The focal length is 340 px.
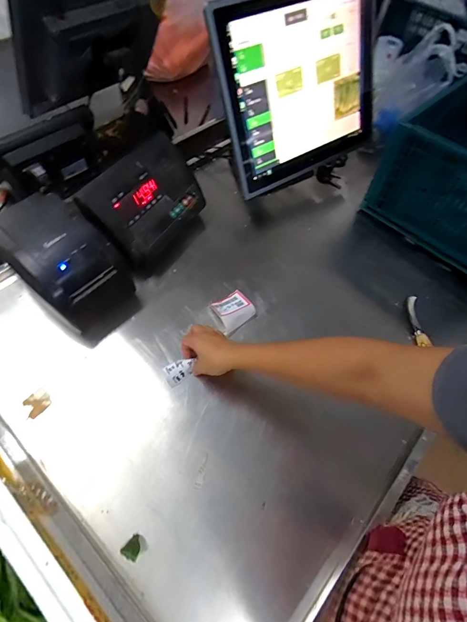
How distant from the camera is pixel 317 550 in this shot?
1.613 feet

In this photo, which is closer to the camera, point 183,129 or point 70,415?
point 70,415

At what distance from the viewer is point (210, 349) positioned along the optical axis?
0.531m

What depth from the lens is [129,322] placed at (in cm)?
66.0

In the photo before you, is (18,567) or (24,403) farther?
(24,403)

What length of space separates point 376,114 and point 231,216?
1.696 feet

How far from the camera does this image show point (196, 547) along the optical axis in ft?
1.576

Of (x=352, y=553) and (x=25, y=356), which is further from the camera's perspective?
(x=25, y=356)

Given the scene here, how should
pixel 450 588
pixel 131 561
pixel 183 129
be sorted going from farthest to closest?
pixel 183 129 → pixel 131 561 → pixel 450 588

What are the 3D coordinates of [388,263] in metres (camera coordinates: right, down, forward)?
(0.382, -0.117, 0.834)

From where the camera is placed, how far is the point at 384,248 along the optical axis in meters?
0.836

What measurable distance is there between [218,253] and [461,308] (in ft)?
1.853

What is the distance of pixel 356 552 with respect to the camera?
1.582 feet

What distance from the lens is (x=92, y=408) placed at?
0.563 m

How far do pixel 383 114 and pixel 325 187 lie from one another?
0.913ft

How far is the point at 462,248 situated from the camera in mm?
735

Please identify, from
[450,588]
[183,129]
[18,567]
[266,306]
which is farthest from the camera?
[183,129]

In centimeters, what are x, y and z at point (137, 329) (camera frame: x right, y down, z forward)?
(-18.3, 3.6, 64.5)

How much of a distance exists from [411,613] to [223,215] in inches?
36.15

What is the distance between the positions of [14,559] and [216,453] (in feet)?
0.906

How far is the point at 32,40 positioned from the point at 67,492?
2.644ft

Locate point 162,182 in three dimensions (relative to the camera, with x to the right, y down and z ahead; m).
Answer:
(-0.148, -0.267, 0.701)

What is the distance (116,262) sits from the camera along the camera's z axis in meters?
0.608
